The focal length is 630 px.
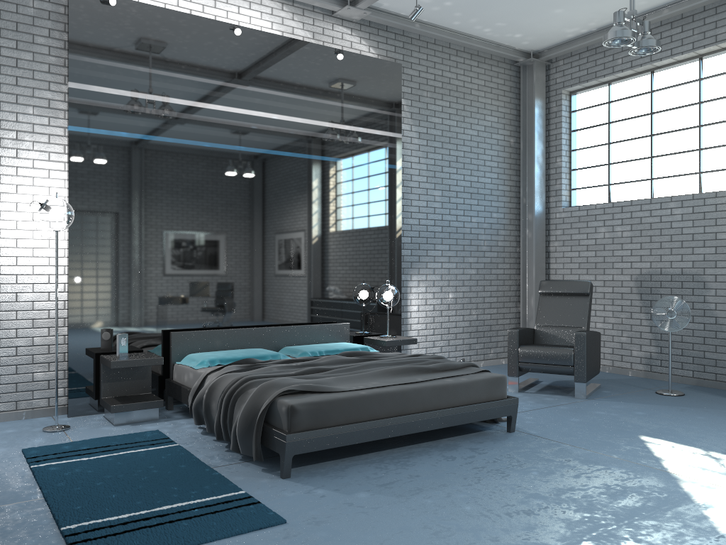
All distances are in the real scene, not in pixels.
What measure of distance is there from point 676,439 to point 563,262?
378 centimetres

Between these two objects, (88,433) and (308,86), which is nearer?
(88,433)

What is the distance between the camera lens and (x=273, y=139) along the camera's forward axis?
6.11 metres

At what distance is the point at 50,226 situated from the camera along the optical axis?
4.64 metres

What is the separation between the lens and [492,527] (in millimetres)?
2905

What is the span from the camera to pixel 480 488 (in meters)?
3.43

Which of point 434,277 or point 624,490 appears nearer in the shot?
point 624,490

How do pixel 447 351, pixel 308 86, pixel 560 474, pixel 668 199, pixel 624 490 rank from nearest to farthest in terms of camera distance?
pixel 624 490, pixel 560 474, pixel 308 86, pixel 668 199, pixel 447 351

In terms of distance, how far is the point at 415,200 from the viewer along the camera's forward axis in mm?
7295

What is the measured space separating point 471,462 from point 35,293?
367cm

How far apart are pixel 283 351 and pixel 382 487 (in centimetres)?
257

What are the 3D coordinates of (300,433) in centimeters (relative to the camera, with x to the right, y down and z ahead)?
(-36, 92, 360)

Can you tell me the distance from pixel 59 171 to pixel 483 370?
3782 mm

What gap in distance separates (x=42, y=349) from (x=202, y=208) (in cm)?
177

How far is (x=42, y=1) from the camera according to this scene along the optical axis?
512 centimetres

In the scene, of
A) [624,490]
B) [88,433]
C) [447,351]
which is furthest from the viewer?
[447,351]

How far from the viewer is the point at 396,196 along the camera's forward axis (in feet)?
22.8

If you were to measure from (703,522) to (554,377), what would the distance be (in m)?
4.18

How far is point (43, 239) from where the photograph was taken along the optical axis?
202 inches

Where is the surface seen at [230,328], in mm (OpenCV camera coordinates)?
(-1233, 519, 5865)

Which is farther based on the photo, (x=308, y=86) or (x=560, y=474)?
(x=308, y=86)

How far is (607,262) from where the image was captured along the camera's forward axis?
746 centimetres

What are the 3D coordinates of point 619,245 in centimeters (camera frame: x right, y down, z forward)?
(299, -32, 733)
